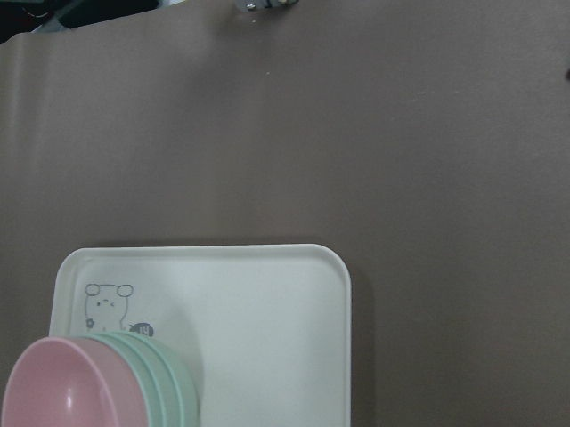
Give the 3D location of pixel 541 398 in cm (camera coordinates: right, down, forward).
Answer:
(17.3, 12.7, 27.7)

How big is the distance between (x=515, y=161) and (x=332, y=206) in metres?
0.143

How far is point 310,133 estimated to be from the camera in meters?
0.371

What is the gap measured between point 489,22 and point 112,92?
15.08 inches

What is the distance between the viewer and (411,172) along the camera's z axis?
0.335 metres

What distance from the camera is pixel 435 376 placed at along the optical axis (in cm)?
30.2

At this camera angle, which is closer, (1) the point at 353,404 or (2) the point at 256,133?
(1) the point at 353,404

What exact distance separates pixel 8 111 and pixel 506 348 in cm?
59.8

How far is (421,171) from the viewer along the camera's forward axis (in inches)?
13.06

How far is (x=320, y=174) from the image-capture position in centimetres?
36.1

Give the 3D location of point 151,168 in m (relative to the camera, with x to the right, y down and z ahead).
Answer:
(-0.139, -0.045, 0.425)

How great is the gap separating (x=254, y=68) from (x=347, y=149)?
0.129m

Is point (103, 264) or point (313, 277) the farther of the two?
point (103, 264)

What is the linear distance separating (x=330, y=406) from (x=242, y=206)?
7.26 inches

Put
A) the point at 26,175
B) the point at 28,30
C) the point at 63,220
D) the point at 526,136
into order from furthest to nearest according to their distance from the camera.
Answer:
1. the point at 28,30
2. the point at 26,175
3. the point at 63,220
4. the point at 526,136

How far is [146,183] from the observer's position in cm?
42.4

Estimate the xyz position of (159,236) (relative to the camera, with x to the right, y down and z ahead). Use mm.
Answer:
(-125, 24, 407)

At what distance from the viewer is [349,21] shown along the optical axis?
377 millimetres

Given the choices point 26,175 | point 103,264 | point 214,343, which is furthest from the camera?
point 26,175

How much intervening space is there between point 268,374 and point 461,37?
322 millimetres

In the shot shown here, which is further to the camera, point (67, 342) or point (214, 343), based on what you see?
point (214, 343)

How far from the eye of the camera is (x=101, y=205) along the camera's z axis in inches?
17.31

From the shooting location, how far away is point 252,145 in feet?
1.276
